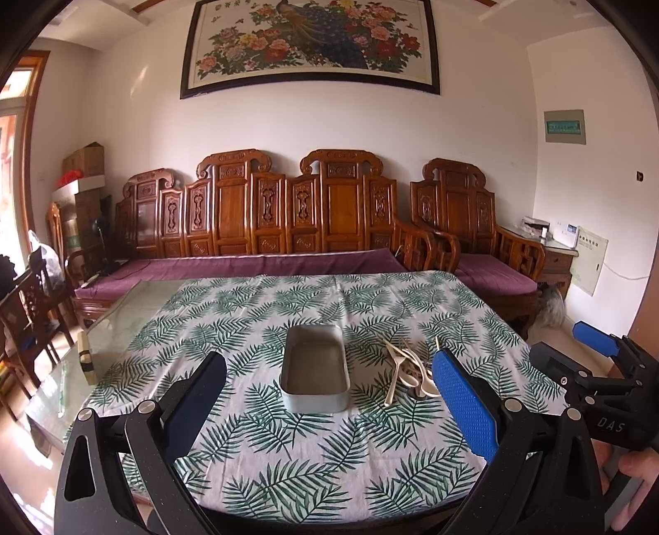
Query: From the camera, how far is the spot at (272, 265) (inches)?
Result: 53.9 in
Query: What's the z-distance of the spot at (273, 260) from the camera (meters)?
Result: 1.428 m
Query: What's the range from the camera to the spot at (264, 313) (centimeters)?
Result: 71.4 cm
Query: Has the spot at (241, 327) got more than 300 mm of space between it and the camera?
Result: yes
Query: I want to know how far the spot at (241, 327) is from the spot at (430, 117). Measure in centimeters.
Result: 173.2 cm
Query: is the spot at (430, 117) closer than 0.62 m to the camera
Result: no
